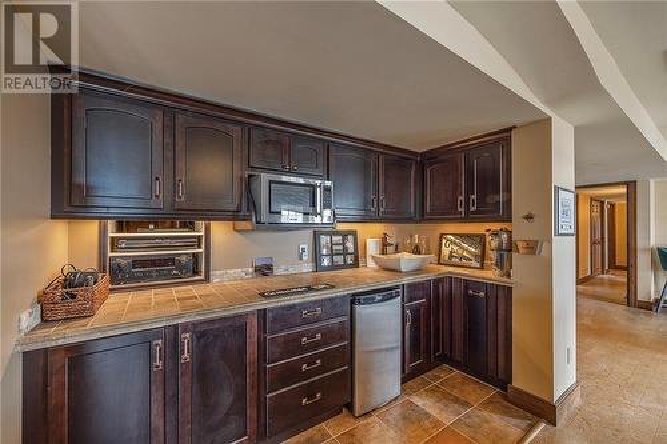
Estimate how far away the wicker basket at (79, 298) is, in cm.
136.4
